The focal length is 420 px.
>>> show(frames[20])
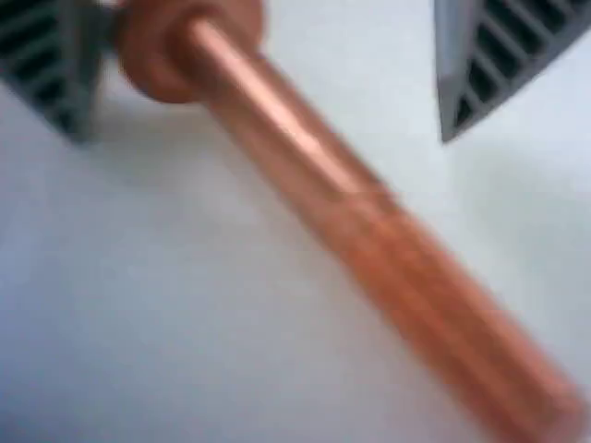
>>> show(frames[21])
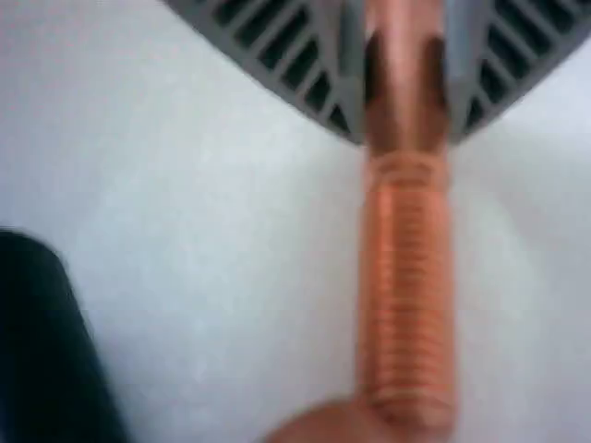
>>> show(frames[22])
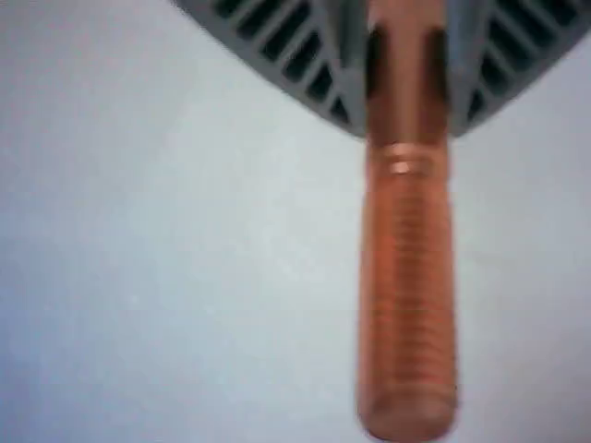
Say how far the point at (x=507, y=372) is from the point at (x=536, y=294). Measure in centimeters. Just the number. 4.2
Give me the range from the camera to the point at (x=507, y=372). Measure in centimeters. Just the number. 18.9
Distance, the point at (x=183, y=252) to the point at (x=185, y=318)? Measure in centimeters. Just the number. 3.8
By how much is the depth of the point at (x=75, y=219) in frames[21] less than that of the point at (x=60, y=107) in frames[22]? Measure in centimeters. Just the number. 3.1
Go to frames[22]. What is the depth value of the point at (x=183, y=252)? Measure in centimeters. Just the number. 19.4
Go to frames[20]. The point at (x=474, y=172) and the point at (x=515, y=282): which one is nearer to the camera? point at (x=474, y=172)
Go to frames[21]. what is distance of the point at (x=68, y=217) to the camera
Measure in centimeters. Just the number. 14.6
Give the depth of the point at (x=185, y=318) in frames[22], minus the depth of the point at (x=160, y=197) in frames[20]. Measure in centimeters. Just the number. 6.9
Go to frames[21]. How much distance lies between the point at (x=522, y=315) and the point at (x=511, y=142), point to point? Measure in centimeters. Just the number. 6.8
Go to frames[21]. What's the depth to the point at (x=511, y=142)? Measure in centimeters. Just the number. 11.4
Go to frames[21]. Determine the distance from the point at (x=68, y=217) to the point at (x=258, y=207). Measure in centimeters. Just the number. 6.8
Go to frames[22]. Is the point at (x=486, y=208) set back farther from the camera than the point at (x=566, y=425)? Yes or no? no
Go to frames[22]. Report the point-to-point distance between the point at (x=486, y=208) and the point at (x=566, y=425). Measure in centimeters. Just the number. 11.9
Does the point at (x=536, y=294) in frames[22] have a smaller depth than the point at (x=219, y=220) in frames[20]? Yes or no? no
